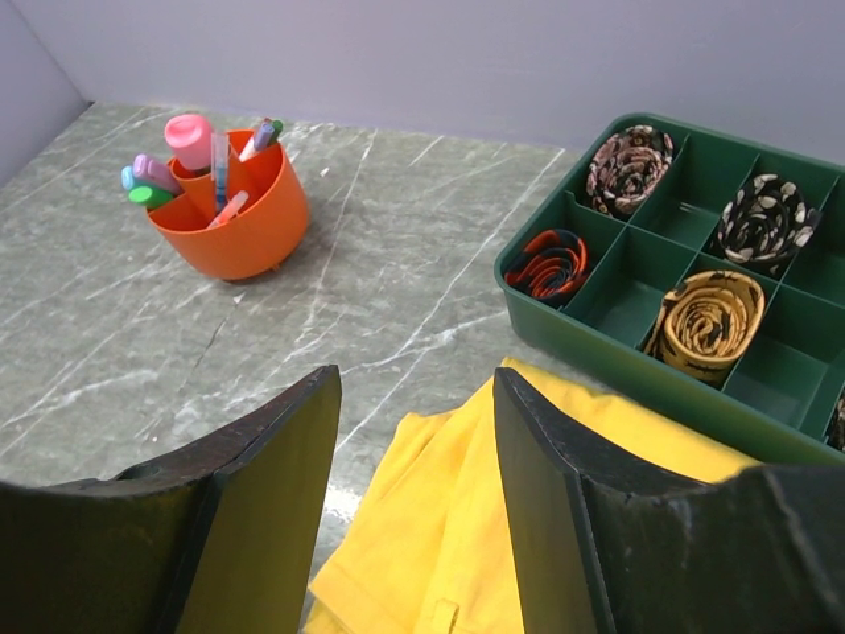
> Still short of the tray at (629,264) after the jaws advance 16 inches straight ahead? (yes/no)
No.
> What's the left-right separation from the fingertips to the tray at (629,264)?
Right by 7.0 inches.
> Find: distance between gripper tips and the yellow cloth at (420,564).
10.2 inches.
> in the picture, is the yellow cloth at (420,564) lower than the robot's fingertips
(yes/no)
Yes.
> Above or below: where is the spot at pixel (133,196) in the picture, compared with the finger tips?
Above.
